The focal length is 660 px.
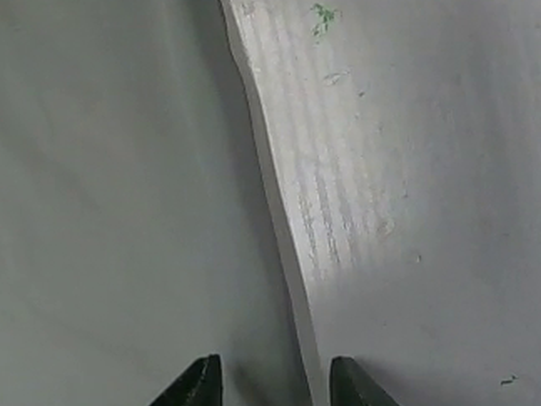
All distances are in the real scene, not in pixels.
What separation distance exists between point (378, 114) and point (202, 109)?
42 mm

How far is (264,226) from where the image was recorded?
15.4 cm

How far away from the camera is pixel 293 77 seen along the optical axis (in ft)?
0.48

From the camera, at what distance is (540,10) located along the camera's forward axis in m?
0.13

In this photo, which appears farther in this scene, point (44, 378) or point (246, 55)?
point (44, 378)

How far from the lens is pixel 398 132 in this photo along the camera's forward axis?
0.14 m

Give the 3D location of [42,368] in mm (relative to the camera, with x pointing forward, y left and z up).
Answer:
(184, 65, -47)

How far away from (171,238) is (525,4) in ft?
0.31

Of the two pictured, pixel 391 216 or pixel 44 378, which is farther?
pixel 44 378

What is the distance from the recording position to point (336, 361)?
14.0cm

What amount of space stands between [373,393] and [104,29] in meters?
0.11

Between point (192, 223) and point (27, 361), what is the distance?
7.0 cm

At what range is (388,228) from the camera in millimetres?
143

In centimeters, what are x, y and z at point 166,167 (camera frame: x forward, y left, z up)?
(16.1, 2.5, 0.8)

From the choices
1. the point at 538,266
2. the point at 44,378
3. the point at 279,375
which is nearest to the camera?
the point at 538,266

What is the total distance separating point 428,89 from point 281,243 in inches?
1.86

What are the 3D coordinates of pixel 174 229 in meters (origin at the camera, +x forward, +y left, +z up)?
(0.163, 0.024, -0.007)

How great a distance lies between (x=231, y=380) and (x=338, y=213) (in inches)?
2.00

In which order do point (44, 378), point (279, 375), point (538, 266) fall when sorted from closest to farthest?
point (538, 266), point (279, 375), point (44, 378)

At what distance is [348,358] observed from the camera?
0.14 meters

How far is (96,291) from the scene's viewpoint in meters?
0.17

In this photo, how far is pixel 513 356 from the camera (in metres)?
0.14

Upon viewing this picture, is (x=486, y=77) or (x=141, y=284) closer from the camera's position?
(x=486, y=77)
